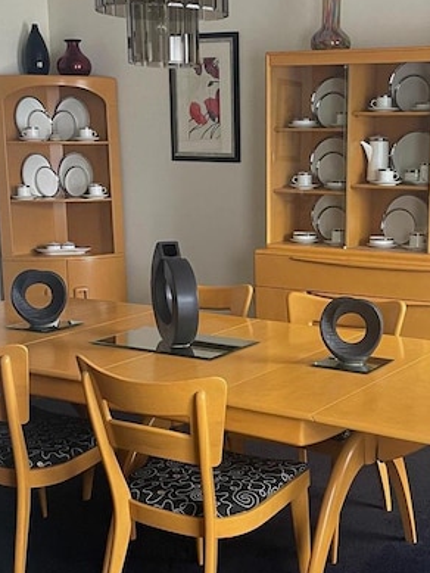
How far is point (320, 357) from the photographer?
9.71 ft

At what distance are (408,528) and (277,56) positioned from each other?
100 inches

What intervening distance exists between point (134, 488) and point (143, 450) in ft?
0.71

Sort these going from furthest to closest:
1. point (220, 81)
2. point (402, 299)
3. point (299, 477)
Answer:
point (220, 81), point (402, 299), point (299, 477)

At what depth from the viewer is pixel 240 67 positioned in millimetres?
5238

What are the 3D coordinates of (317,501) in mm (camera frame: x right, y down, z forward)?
(406, 853, 3572)

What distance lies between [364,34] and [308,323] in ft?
6.37

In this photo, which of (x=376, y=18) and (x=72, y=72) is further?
(x=72, y=72)

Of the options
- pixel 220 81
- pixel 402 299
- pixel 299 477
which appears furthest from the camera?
pixel 220 81

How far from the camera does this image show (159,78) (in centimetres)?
556

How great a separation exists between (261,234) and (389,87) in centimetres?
116

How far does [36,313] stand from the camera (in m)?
3.48

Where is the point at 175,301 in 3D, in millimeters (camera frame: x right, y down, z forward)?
(-122, 49, 2965)

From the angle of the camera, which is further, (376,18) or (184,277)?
(376,18)

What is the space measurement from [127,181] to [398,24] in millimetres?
1990

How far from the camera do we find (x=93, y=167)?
5.90 meters

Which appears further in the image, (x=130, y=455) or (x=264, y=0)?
(x=264, y=0)

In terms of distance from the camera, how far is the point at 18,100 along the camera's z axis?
568cm

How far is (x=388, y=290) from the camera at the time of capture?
446 cm

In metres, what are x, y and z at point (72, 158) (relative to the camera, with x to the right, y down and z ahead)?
(-0.88, -0.80, 5.86)

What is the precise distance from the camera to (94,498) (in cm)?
374

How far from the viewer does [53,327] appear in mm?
3489

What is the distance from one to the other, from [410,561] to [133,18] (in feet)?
6.78
